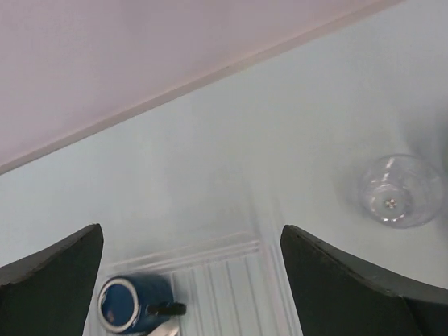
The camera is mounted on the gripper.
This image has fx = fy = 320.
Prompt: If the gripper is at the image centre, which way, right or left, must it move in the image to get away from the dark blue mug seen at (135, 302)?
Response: Right.

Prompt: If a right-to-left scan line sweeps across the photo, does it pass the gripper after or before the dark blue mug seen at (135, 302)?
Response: Before.

